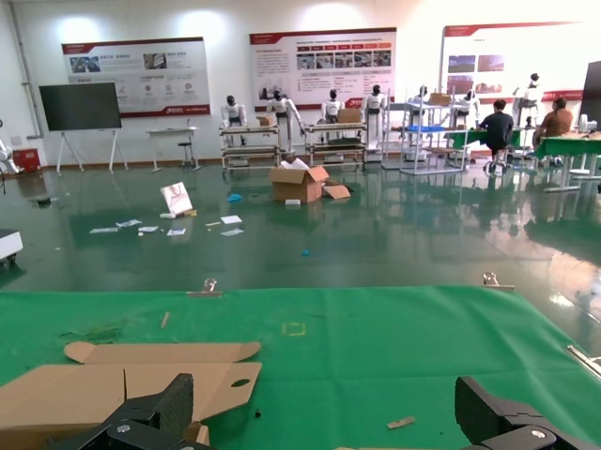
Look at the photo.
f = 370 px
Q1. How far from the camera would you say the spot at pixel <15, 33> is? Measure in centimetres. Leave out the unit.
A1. 580.9

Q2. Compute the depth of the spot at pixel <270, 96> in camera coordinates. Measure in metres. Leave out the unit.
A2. 6.754

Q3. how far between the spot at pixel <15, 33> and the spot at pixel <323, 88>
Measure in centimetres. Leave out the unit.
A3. 508.7

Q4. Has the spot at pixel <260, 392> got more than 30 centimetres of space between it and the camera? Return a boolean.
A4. True

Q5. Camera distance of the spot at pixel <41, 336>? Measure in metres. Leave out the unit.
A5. 0.628

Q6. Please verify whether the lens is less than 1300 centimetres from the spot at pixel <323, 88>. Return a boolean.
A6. True

